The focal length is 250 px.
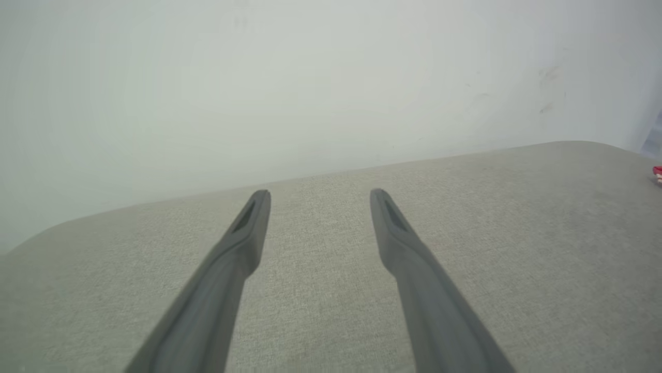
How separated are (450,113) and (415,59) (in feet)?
0.546

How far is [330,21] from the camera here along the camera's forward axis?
48.7 centimetres

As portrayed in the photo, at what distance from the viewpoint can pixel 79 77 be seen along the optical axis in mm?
445

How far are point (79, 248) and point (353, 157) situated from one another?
51.1cm

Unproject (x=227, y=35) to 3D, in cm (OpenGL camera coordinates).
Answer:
(-19.3, 26.2, -46.4)

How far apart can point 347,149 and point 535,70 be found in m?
0.513

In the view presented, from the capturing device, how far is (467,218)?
0.305 m

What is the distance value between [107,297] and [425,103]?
0.641m

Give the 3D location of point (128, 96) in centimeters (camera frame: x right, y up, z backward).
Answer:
(-39.3, 15.5, -47.5)

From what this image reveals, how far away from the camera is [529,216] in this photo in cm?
30.0

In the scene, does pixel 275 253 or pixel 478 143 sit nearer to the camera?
pixel 275 253

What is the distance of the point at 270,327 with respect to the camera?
0.666 ft

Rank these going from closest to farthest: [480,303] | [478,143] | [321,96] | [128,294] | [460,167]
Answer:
[480,303]
[128,294]
[460,167]
[321,96]
[478,143]

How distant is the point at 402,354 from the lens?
0.181 metres

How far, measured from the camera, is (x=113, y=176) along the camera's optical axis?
53.6 cm

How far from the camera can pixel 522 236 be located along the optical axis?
271mm

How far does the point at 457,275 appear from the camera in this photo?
0.234 m

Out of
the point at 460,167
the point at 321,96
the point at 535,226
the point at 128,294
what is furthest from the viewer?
the point at 321,96

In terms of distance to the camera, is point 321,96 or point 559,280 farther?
point 321,96

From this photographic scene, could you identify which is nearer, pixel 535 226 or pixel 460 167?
pixel 535 226

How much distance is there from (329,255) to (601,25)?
2.919ft

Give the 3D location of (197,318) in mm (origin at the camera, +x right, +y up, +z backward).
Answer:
(-32, -34, -59)

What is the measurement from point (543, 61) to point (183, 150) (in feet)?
2.885
